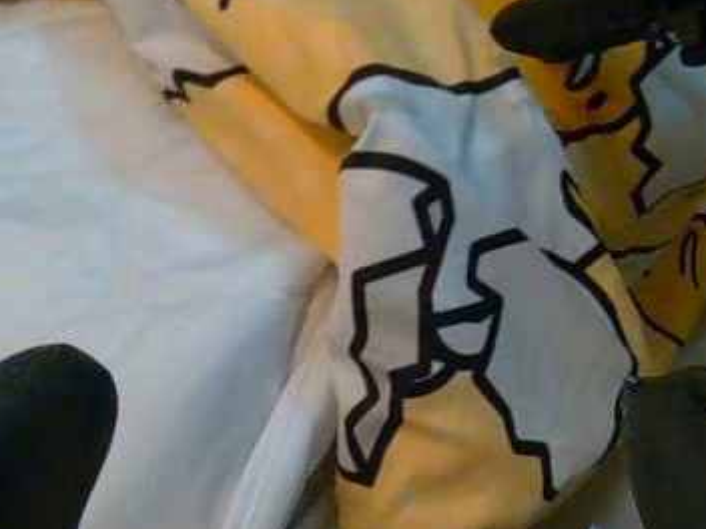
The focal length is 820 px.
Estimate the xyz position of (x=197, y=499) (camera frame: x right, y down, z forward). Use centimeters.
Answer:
(-6.1, 9.2, 31.2)

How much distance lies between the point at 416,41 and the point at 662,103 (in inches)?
5.63

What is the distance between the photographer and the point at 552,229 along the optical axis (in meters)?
0.357

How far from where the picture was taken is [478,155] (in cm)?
34.4

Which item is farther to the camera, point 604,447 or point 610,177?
point 610,177

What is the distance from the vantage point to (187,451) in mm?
314

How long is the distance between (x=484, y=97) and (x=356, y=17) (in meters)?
0.064

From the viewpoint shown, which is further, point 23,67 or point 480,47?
point 23,67

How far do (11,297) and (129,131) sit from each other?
0.337 ft

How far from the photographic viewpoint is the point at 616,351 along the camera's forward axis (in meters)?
0.372

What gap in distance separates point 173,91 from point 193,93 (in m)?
0.014

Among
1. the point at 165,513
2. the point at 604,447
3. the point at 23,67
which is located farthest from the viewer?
the point at 23,67

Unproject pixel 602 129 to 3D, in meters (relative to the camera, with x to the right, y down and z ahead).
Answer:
(0.123, -0.066, 0.423)

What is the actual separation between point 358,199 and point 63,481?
23.5 cm

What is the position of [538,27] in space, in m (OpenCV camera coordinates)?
(0.073, -0.093, 0.340)

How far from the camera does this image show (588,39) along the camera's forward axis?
0.330 meters

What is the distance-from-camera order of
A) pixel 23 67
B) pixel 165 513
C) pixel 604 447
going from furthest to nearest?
pixel 23 67
pixel 604 447
pixel 165 513

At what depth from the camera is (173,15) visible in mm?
374

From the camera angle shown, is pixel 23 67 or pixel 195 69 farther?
pixel 23 67

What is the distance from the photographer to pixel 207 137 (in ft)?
1.248

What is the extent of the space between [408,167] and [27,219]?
178mm

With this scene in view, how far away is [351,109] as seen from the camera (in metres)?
0.317

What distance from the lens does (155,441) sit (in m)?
0.309
